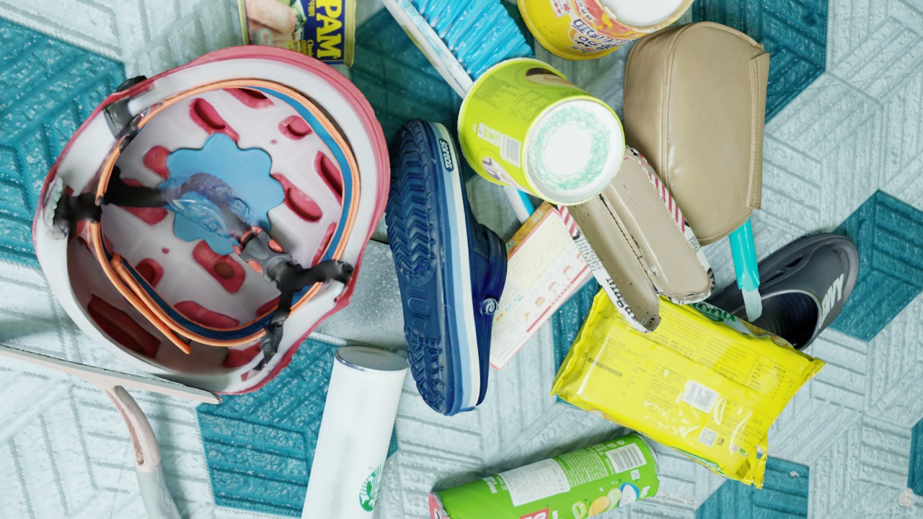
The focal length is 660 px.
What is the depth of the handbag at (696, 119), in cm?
63.8
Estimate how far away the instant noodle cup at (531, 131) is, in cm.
52.4
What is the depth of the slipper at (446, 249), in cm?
56.1
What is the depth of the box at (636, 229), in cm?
58.5
